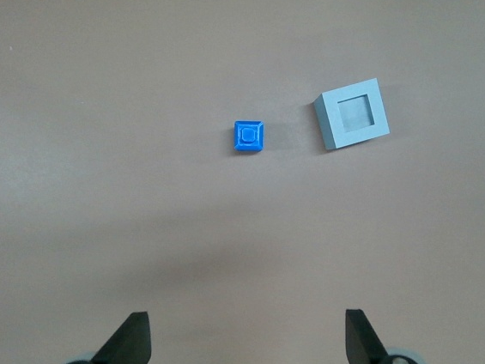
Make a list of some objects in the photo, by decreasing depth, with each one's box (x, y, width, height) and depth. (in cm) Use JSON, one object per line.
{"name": "light blue square block", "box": [314, 78, 76, 71], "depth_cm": 53.3}
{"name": "small blue cube", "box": [234, 120, 30, 31], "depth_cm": 52.9}

